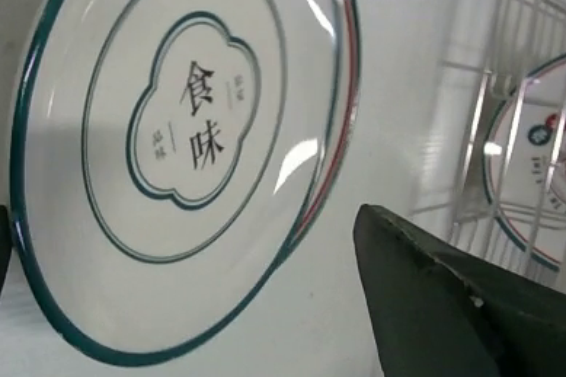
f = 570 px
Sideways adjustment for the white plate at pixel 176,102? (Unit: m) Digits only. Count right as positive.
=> -0.003
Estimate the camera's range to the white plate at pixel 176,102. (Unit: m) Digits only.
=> 0.210
